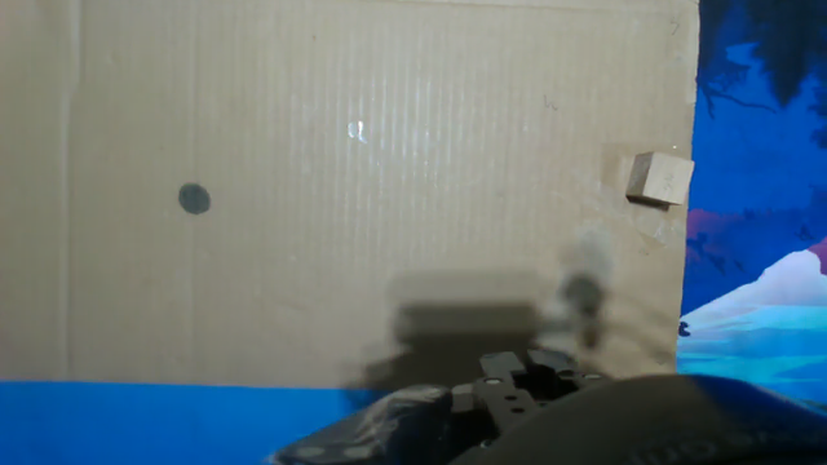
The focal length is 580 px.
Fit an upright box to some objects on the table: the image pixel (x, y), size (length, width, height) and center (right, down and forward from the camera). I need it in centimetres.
- wooden cube: [660, 178]; [3.1, 3.0, 3.2]; [16.2, -3.4, 38.8] cm

